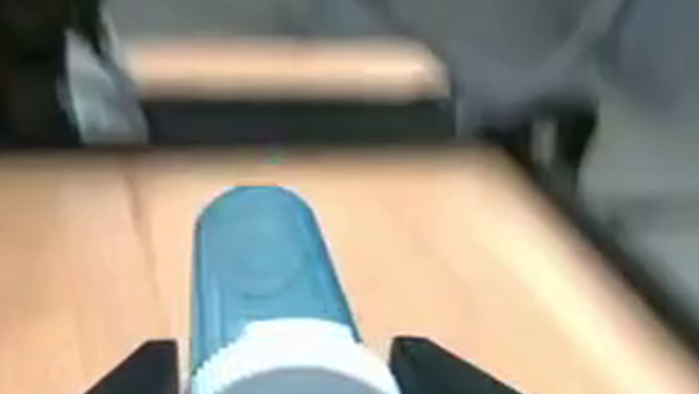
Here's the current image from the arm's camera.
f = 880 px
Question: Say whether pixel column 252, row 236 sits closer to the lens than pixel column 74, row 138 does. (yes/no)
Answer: Yes

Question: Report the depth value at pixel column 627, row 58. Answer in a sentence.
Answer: Judging by eye, pixel column 627, row 58 is 347.1 cm from the camera.

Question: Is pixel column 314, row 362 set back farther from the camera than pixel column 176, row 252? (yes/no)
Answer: No

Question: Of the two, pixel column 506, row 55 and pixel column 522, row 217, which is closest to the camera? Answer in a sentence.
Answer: Weighing pixel column 506, row 55 against pixel column 522, row 217 for camera distance, the nearer is pixel column 522, row 217.

